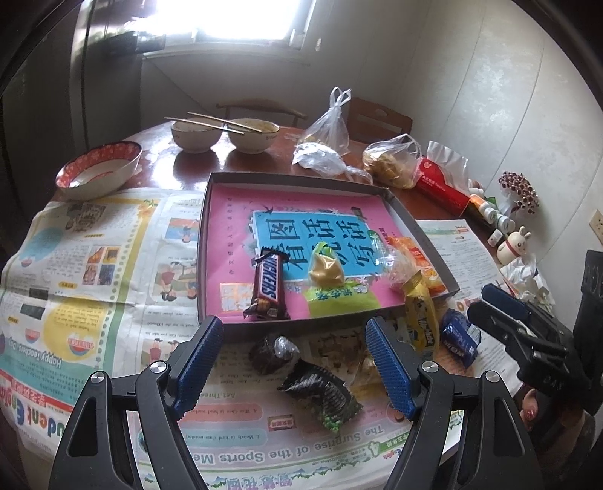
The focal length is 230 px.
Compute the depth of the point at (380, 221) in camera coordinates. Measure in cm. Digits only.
36
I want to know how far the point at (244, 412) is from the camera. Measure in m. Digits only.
0.15
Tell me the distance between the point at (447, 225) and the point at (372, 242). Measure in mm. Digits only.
267
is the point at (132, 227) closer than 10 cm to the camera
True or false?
False
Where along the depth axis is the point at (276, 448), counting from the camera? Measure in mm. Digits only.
134
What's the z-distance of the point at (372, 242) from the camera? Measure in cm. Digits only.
32
